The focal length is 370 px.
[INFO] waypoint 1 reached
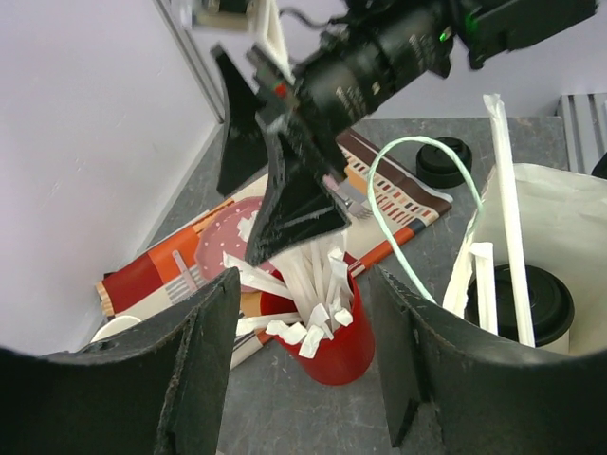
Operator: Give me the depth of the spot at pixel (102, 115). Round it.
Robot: The distance between the lens and the spot at pixel (102, 115) is 0.64 m.
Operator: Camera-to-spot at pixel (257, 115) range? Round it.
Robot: The distance from the camera to the spot at pixel (257, 115) is 0.20 m.
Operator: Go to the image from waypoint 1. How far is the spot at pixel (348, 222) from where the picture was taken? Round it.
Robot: The spot at pixel (348, 222) lies at roughly 0.26 m from the camera.
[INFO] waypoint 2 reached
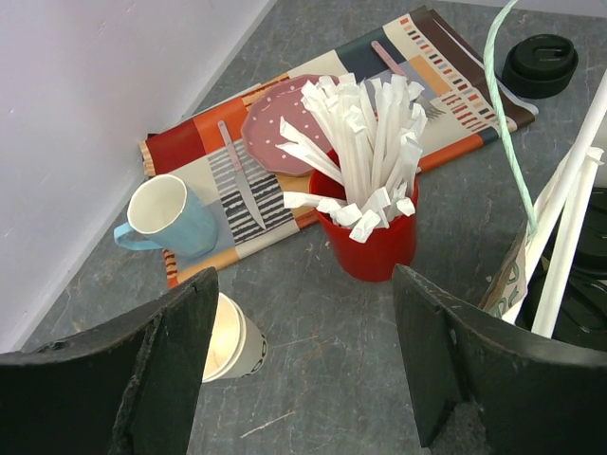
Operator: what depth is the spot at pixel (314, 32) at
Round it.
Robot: The camera is separated from the spot at pixel (314, 32) by 0.70 m.
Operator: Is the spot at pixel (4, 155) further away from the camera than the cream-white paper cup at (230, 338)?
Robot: Yes
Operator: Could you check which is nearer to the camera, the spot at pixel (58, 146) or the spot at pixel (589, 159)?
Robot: Of the spot at pixel (58, 146) and the spot at pixel (589, 159), nearest the camera position is the spot at pixel (589, 159).
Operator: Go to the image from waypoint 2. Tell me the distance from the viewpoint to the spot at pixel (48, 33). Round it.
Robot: The spot at pixel (48, 33) appears at a camera distance of 0.48 m.
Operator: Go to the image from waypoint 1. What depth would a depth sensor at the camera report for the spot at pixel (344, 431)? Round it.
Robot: Seen from the camera, the spot at pixel (344, 431) lies at a depth of 0.44 m.
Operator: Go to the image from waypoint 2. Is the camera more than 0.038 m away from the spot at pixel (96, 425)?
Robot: Yes
